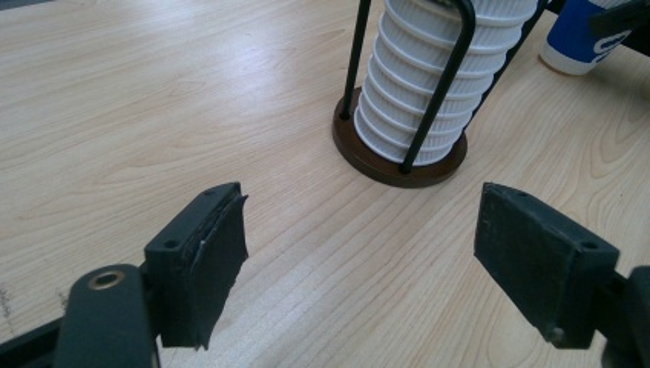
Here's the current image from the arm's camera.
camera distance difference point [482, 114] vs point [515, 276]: 22.6 cm
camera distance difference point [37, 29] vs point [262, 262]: 10.2 cm
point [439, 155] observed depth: 23.9 cm
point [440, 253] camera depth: 21.1 cm
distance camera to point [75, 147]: 22.3 cm
